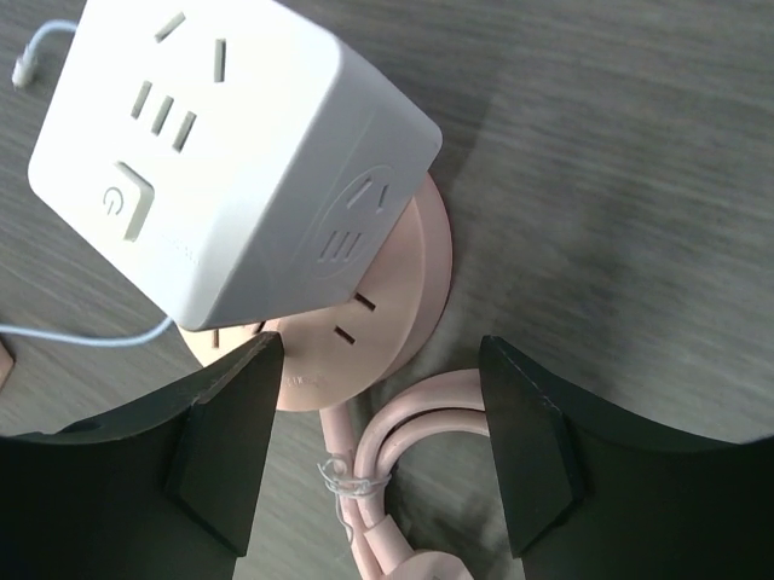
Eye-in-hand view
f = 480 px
- Which vertical direction in the image is the socket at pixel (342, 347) from the plug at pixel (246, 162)? Answer up or down.
= down
- Is the plug positioned to the left of the end effector? Write 1 for yes and 0 for no.
= 1
- Seen from the camera, does the socket have to move closer or farther to get over to the plug?
= closer
